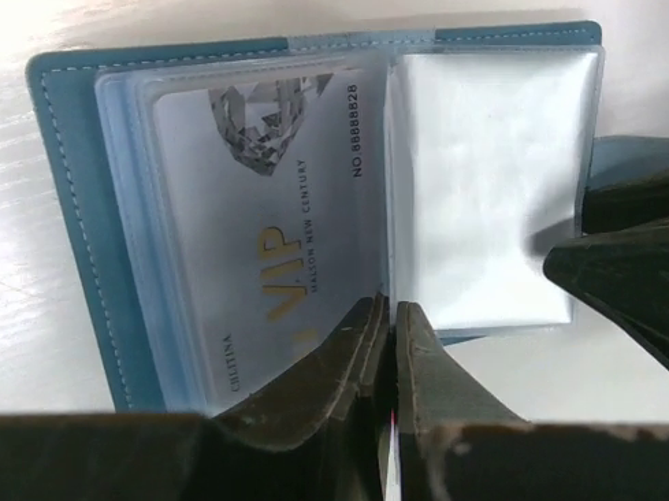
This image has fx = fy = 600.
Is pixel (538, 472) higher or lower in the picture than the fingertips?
lower
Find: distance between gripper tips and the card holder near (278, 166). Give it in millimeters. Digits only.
46
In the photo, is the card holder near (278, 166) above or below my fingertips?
above
